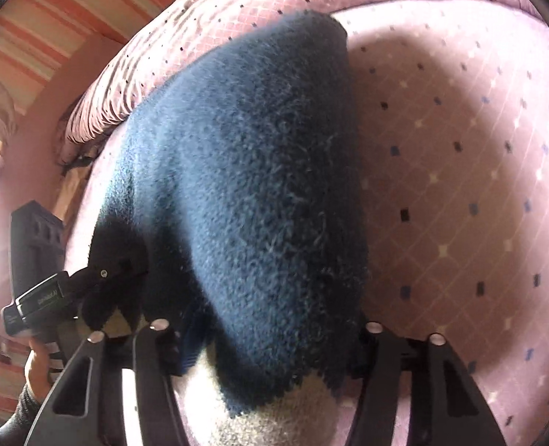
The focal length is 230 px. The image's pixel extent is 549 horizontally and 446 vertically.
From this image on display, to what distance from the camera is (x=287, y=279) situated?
0.07 meters

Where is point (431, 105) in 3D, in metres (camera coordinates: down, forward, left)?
(-0.090, 0.127, -0.122)

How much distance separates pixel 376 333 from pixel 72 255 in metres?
0.80

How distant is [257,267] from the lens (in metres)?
0.07

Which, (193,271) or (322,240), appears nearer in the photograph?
(322,240)

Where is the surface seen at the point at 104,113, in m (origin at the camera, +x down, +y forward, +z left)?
(-0.337, 0.495, 0.518)

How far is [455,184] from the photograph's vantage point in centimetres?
10.8

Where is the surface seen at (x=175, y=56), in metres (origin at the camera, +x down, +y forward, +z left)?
(-0.348, 0.349, 0.204)

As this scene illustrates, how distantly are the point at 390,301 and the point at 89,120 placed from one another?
0.92 metres

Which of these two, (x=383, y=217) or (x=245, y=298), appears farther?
(x=383, y=217)

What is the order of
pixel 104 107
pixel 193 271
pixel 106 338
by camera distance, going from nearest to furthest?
pixel 106 338, pixel 193 271, pixel 104 107

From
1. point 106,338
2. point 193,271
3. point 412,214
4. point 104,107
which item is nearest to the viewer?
point 106,338

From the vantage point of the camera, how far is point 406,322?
10.3cm

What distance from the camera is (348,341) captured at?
7.1 cm

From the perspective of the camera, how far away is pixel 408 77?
0.467 feet

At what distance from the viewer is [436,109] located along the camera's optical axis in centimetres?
12.5

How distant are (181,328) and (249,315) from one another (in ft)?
0.10

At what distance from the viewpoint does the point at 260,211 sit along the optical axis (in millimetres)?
78

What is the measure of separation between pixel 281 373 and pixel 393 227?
10.2 centimetres

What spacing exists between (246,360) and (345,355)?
0.04 meters

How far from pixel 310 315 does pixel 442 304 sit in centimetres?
8.6

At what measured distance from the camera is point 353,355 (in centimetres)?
7.0

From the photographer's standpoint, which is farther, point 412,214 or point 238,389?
point 412,214
